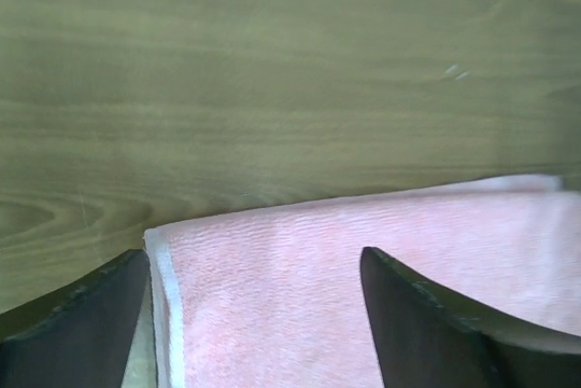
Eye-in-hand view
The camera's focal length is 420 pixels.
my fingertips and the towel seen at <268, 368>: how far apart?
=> 12.2 centimeters.
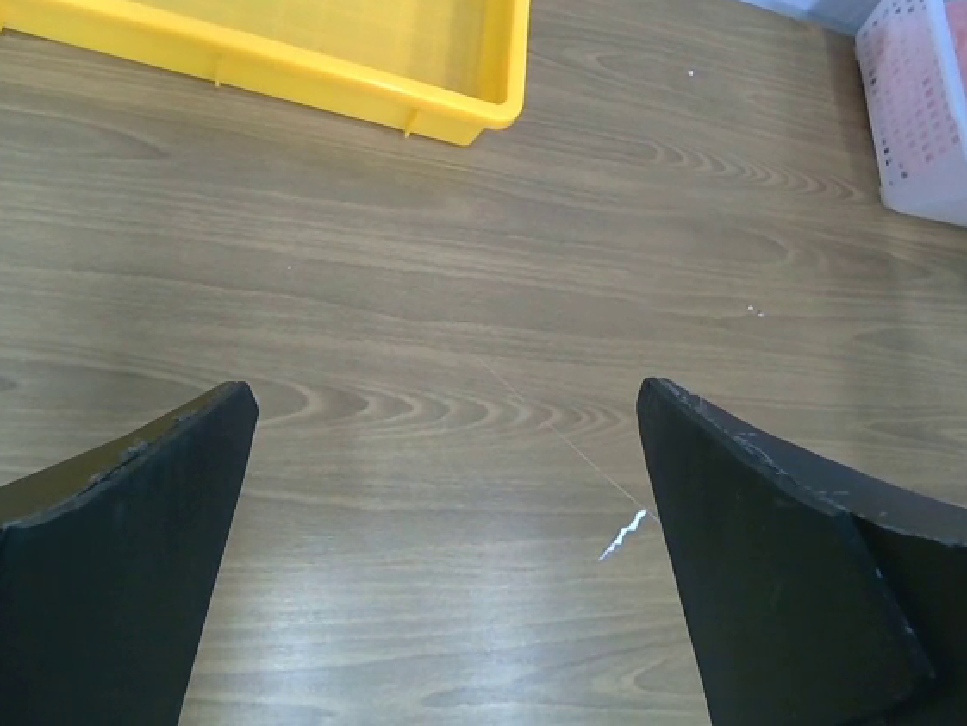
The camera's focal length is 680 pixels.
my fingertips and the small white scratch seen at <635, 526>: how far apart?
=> 33.4 centimeters.
